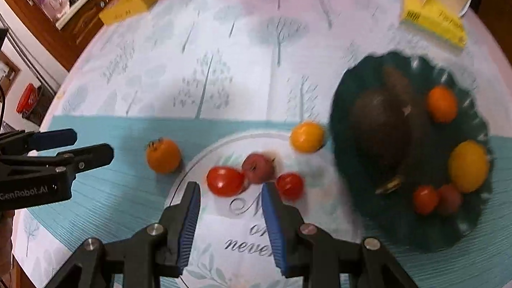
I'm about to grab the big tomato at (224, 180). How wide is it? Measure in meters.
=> 0.037 m.
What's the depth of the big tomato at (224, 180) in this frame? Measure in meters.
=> 0.197 m.
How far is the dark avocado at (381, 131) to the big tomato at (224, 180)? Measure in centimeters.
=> 14.7 cm.
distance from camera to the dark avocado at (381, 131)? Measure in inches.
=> 6.0 in.
